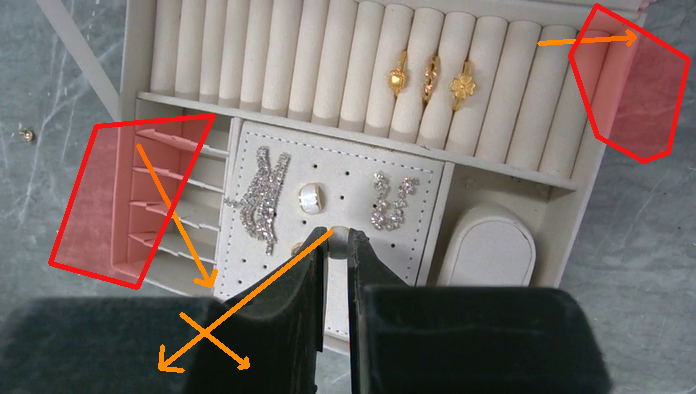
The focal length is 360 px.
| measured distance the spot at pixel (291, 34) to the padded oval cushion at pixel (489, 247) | 13.6 cm |
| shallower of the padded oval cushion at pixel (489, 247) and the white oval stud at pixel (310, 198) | the padded oval cushion |
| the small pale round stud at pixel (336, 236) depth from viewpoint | 14.5 cm |
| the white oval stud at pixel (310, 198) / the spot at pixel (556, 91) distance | 11.7 cm |
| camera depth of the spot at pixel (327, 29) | 16.9 cm |
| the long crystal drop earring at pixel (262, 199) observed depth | 17.9 cm |
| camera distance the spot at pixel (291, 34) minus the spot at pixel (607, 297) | -4.0 cm |
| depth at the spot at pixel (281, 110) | 18.0 cm |
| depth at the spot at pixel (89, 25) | 28.9 cm |
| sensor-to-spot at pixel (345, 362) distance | 26.9 cm |
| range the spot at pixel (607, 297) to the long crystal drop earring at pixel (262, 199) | 21.2 cm |
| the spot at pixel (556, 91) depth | 14.7 cm |
